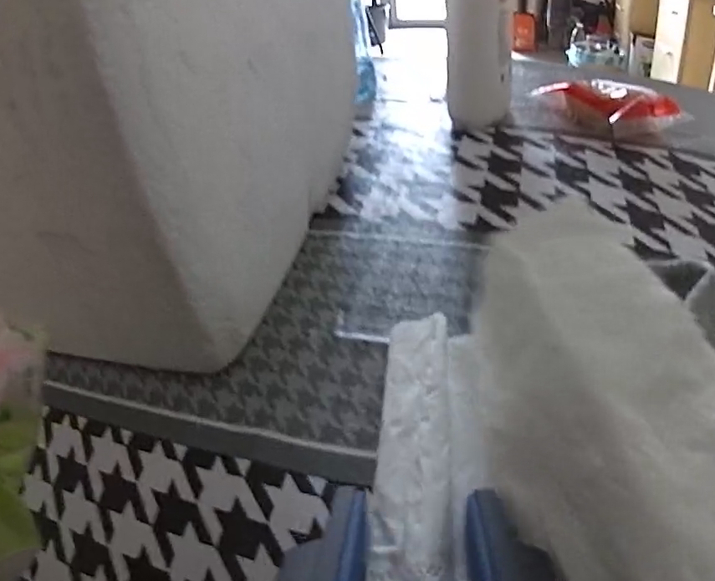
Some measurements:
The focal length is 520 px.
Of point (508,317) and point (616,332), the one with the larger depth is point (508,317).
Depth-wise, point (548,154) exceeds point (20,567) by 179 millimeters.
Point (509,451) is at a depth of 113 millimeters.
